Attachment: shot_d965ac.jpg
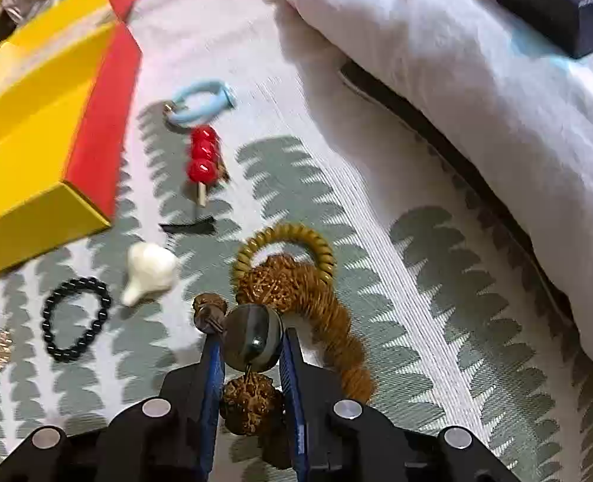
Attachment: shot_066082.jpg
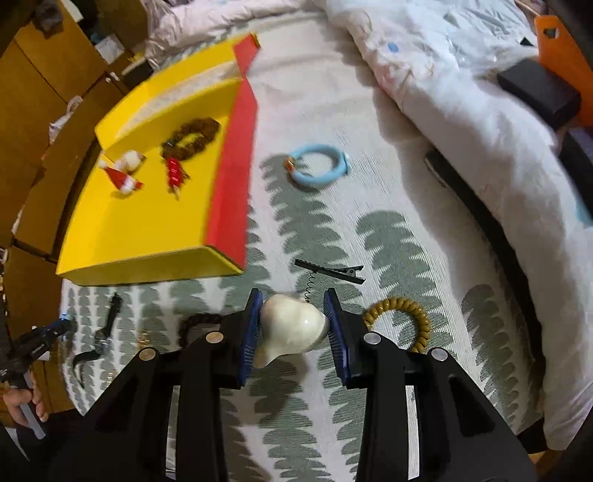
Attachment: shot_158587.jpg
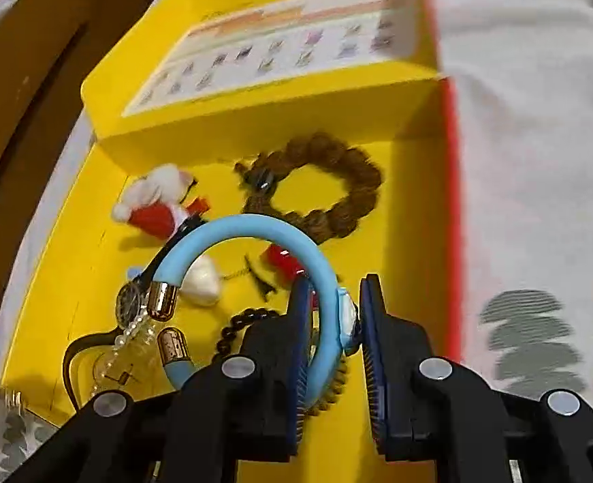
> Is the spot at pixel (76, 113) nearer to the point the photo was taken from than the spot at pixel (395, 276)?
No.
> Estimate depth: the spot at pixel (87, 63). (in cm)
Roughly 111 cm.
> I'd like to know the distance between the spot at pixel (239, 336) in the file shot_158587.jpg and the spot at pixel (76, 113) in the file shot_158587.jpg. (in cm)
Roughly 113 cm.
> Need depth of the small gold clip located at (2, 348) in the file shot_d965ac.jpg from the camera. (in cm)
Roughly 23 cm.
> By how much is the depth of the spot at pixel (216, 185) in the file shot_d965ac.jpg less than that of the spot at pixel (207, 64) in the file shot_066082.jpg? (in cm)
16 cm.
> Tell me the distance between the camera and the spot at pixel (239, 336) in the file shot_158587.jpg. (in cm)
Roughly 26 cm.
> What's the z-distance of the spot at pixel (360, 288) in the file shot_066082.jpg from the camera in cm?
Roughly 17 cm.
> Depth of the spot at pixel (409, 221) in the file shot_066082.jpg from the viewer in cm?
Roughly 19 cm.
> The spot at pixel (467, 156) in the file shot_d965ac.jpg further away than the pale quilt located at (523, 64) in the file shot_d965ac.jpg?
Yes.
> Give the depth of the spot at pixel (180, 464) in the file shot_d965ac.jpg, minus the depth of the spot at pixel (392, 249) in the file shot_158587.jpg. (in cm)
-19 cm.
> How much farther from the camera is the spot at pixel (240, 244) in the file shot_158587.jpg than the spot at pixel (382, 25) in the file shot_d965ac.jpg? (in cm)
10 cm.
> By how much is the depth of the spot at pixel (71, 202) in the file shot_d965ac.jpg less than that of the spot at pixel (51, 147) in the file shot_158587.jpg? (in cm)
82 cm.
